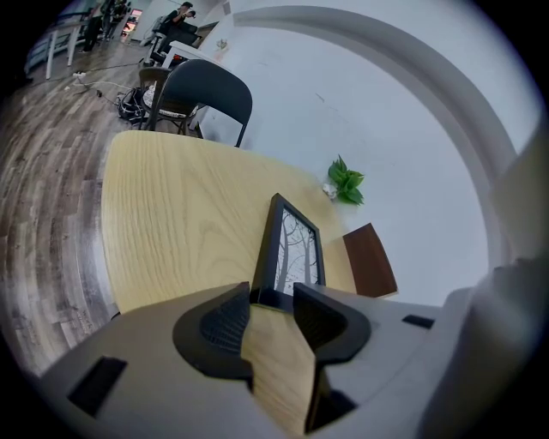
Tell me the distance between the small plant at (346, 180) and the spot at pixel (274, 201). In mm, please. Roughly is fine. 384 mm.
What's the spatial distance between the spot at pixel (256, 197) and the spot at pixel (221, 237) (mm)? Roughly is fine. 86 mm.
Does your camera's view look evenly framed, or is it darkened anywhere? The corners are dark, and the wide-angle view looks curved and distorted.
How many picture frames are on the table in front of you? One picture frame.
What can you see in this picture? Beyond your gripper's black fingers is a light wooden table with a black-framed picture of bare branches, a green plant and a brown object, with dark chairs and a wood-look floor in the background.
